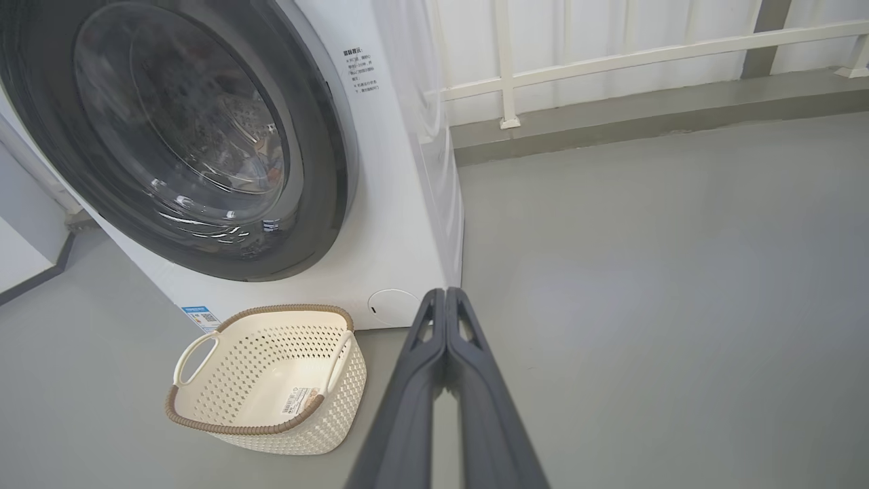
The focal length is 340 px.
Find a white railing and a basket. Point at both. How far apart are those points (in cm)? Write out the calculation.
White railing: pixel (801, 34), depth ≈ 94.1 cm
Basket: pixel (269, 394), depth ≈ 60.5 cm
Gap in the image plane ≈ 167.5 cm
Depth gap = 94.1 - 60.5 = 33.6 cm
Distance = √(gap in the image plane² + depth gap²) = √(167.5² + 33.6²) = 170.8 cm
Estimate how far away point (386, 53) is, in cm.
35.2
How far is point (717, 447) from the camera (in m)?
0.39
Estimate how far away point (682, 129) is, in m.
1.07
